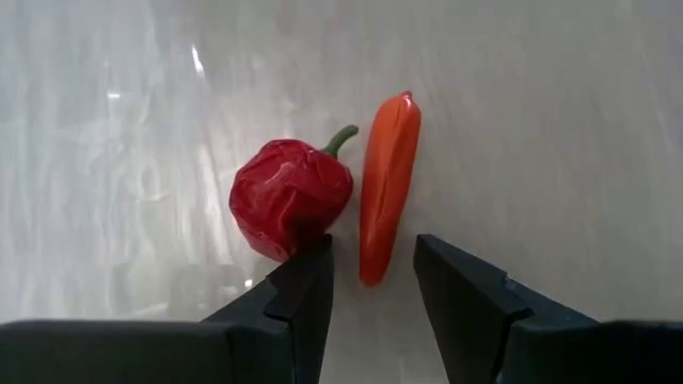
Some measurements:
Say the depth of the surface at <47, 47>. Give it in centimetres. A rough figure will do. It's roughly 11cm from the lens.
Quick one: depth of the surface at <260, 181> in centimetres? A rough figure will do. 9cm.
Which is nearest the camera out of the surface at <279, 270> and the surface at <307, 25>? The surface at <279, 270> sits closer.
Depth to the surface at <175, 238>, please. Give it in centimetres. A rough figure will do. 11cm or so.
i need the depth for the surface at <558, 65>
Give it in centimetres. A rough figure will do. I'd say 12cm.
